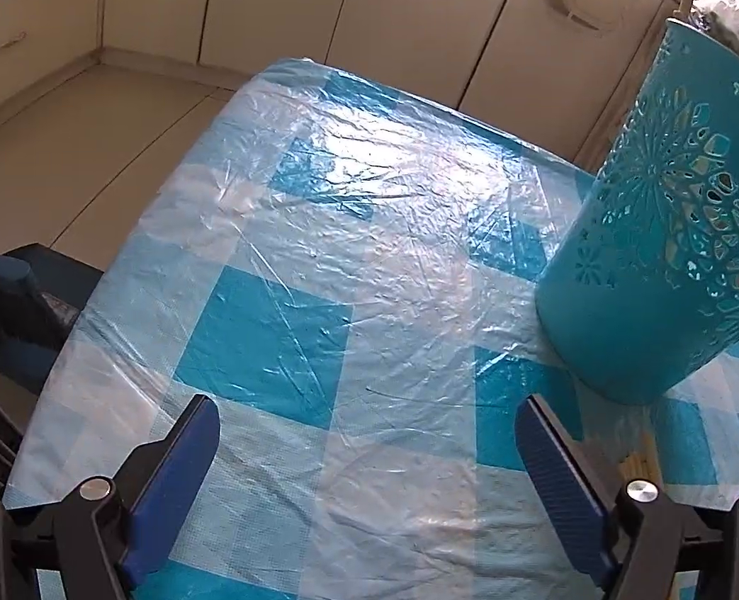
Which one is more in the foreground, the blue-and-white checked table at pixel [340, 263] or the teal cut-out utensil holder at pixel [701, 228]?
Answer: The teal cut-out utensil holder, it seems.
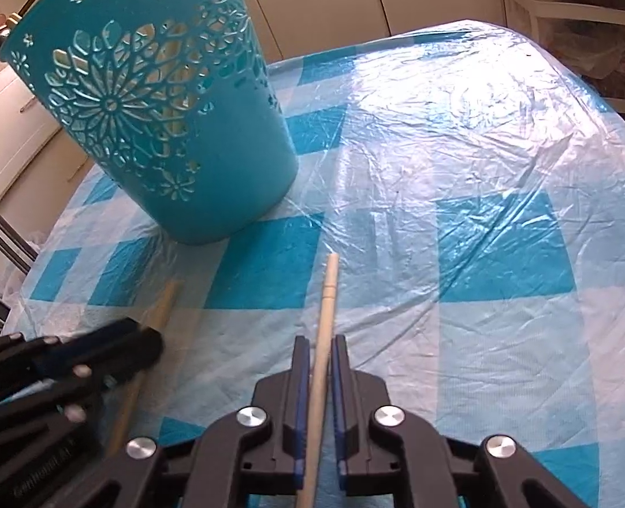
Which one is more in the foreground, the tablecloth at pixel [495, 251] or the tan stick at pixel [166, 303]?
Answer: The tablecloth, it seems.
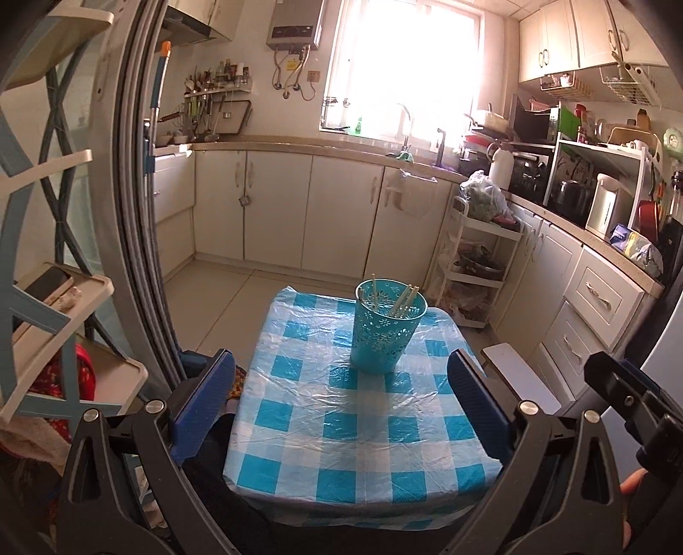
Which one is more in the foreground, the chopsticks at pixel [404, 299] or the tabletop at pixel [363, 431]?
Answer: The tabletop, it seems.
